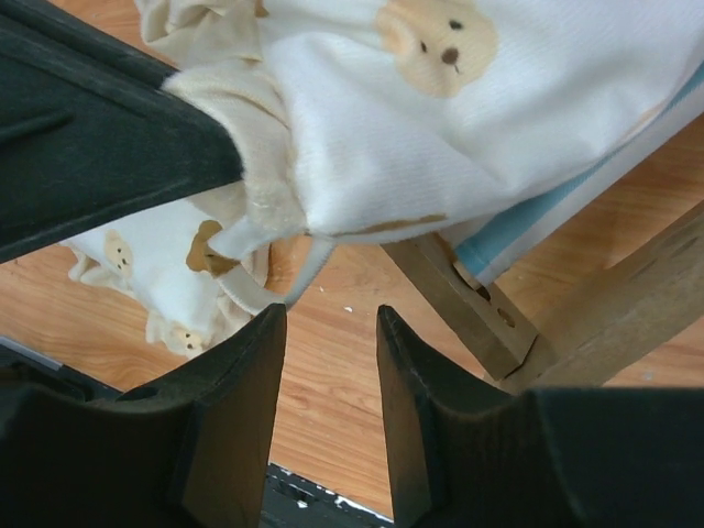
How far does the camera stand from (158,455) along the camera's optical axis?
0.168 ft

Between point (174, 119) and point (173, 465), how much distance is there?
0.067 m

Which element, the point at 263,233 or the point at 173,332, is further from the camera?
the point at 173,332

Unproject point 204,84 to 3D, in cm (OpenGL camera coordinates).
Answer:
(-3.2, 3.9, -9.3)

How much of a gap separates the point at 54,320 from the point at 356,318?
0.345 m

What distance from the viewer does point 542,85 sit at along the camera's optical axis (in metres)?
0.104

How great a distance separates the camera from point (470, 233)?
0.583ft

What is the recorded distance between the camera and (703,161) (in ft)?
0.772

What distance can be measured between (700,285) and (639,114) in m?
0.050

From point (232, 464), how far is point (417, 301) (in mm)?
227

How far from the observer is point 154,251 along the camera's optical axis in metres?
0.310

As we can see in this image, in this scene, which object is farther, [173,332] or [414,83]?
[173,332]

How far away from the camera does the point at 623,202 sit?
0.819 ft

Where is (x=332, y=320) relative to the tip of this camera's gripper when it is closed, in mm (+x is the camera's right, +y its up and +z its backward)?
(-6, -25, -173)

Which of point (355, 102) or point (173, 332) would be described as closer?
point (355, 102)

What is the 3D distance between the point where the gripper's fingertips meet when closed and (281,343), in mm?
19

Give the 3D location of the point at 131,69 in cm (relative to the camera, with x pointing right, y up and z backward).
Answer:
(-4.6, 4.0, -9.0)

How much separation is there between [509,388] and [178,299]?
24.7 centimetres

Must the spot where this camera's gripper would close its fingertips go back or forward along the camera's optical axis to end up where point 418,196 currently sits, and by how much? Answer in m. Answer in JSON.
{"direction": "back", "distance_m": 0.042}

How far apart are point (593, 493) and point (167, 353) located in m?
0.406

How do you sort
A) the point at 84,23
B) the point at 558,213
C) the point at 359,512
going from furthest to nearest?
the point at 359,512 > the point at 558,213 > the point at 84,23

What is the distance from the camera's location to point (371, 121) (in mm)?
102

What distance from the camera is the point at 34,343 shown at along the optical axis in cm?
46.0

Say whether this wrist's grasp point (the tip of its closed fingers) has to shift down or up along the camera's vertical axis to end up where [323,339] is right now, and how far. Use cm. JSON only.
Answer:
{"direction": "down", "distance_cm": 4.0}

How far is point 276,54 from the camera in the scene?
0.111 metres

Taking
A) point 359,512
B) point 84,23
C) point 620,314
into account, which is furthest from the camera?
point 359,512

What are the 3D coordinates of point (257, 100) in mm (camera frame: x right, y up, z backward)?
(-21, 37, -97)
